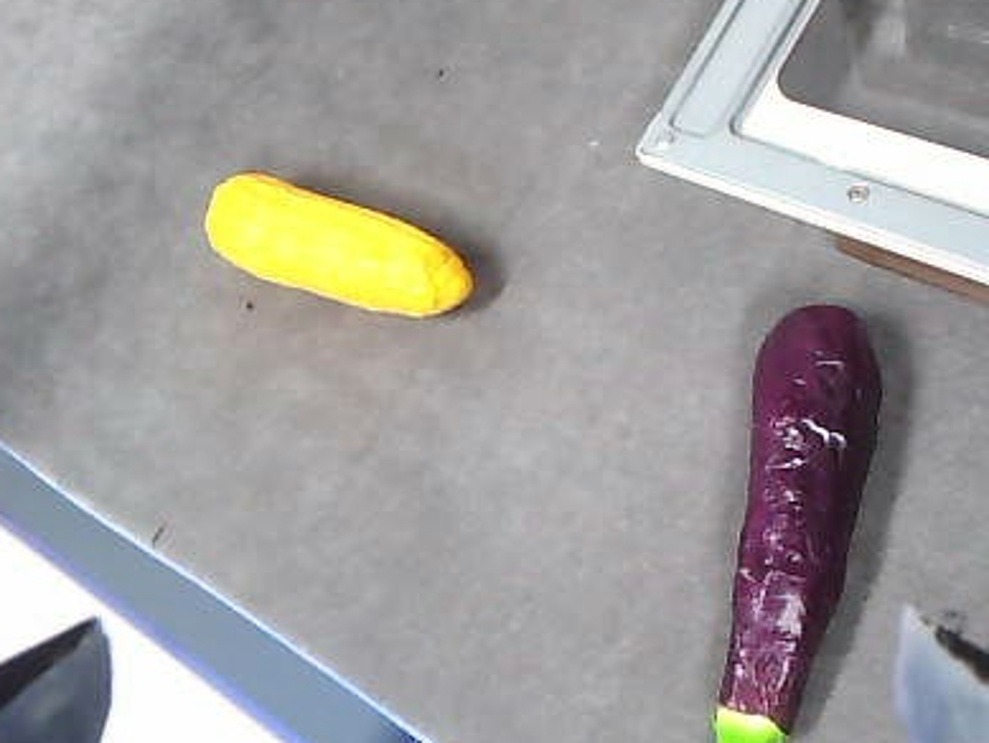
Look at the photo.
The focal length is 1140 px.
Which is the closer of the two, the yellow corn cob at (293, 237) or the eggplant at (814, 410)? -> eggplant
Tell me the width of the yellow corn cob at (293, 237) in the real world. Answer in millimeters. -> 40
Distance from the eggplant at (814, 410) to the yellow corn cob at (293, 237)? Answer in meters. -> 0.231
